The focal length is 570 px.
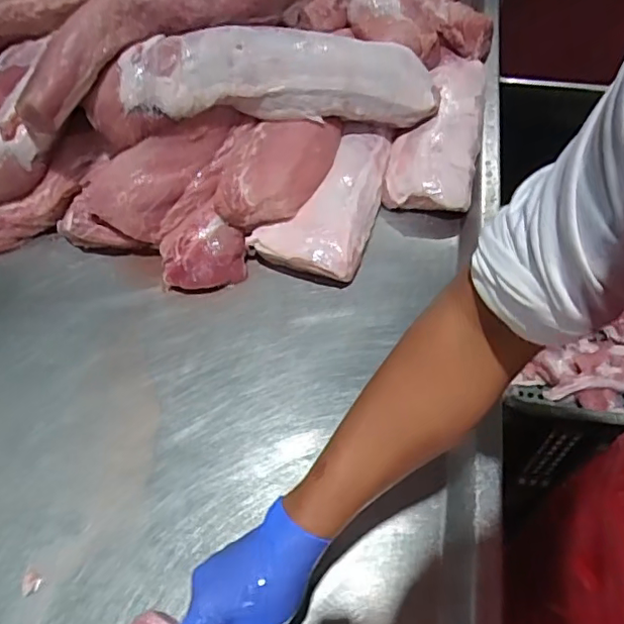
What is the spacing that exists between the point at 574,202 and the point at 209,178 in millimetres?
538

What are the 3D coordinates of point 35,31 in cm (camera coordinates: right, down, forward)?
(-39.6, -40.2, 81.8)

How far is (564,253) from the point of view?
0.322 metres

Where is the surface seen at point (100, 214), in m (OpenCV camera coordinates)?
(-0.270, -0.124, 0.727)

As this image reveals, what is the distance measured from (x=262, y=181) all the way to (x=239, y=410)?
11.29 inches

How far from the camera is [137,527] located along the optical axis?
1.868 feet

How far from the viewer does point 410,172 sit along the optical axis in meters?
0.770

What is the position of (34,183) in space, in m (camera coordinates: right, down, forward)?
(-0.370, -0.172, 0.762)

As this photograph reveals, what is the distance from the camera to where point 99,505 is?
58.2 centimetres

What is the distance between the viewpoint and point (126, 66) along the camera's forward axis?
66.6 centimetres

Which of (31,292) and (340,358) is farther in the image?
(31,292)

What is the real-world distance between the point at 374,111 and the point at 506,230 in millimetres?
470

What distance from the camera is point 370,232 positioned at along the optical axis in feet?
2.508

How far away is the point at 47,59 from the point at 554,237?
1.888ft

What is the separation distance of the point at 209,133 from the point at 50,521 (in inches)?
19.37

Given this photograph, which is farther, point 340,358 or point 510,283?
point 340,358

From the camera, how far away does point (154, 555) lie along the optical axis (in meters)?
0.553

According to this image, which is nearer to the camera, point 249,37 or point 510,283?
point 510,283

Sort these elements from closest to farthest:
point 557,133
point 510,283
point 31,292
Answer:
point 510,283
point 31,292
point 557,133

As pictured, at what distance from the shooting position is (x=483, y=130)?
83.6 cm

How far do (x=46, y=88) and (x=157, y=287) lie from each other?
259mm

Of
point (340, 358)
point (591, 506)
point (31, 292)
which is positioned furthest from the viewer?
point (31, 292)

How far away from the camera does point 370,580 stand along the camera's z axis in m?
0.524
